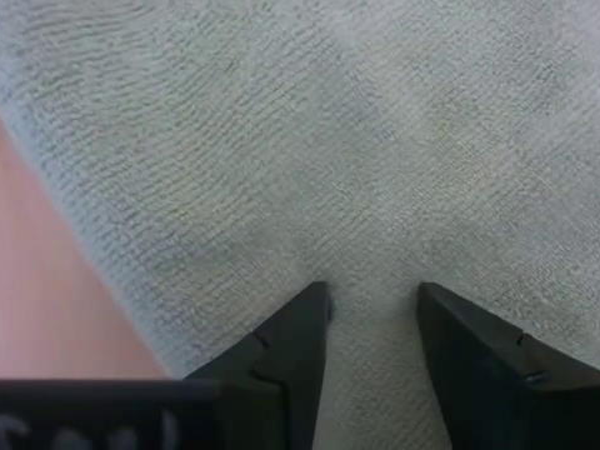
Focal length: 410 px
Q: Depth to the spot at x=369, y=393, please. (Unit: inches)
A: 4.2 in
Q: what's the real distance the spot at x=336, y=179 to the spot at x=105, y=261
(Unit: inches)
A: 2.5 in
Q: Any idea how far the spot at x=161, y=58 is from the spot at x=416, y=325 in inches?
A: 4.0 in
